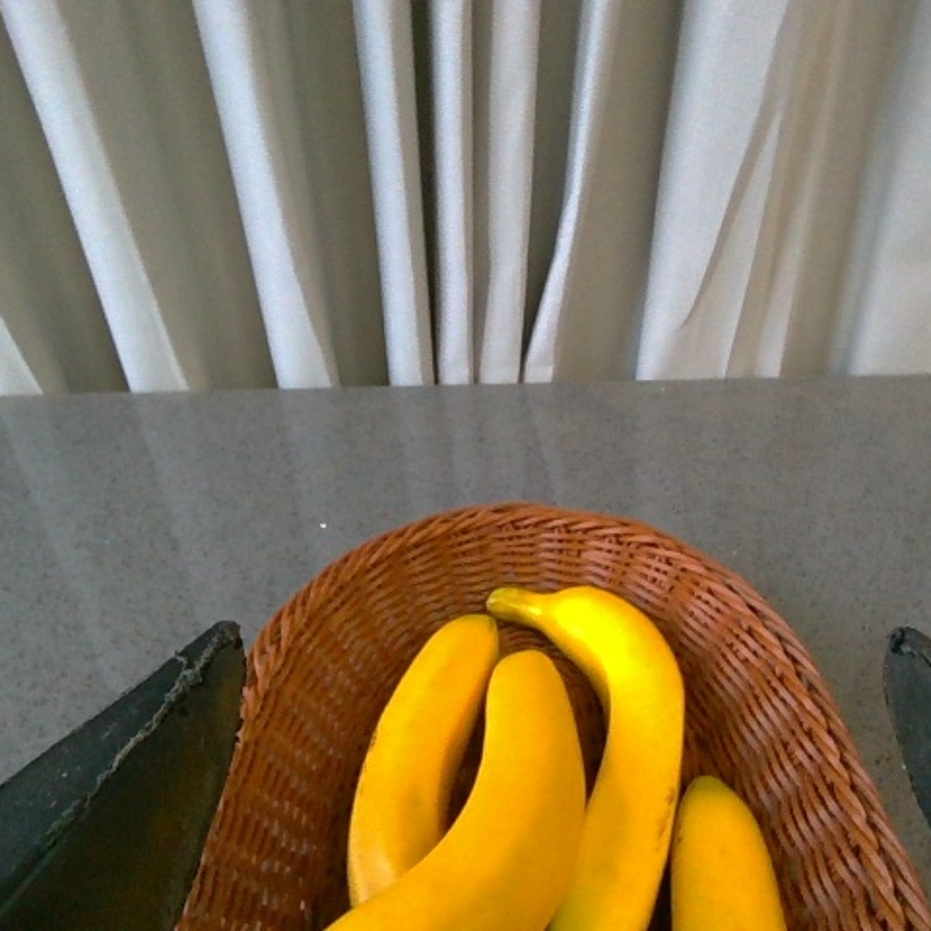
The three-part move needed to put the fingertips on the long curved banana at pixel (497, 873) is 0.9 centimeters left, 14.7 centimeters down and 6.2 centimeters forward.
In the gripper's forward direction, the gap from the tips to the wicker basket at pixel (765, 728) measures 14.2 centimeters.
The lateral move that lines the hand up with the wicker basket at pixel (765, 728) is 9.8 centimeters right.
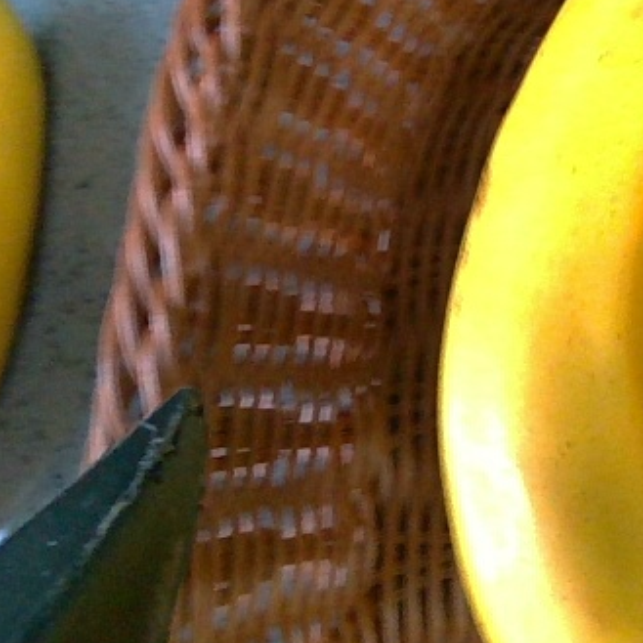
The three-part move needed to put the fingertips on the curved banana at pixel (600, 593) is 2.3 centimeters right, 3.6 centimeters down and 0.0 centimeters back.
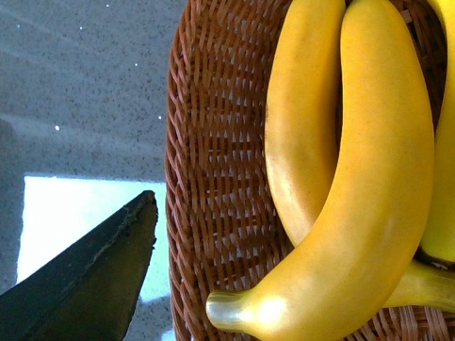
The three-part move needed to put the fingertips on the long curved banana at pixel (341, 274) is 1.5 centimeters right, 5.3 centimeters down and 1.9 centimeters forward.
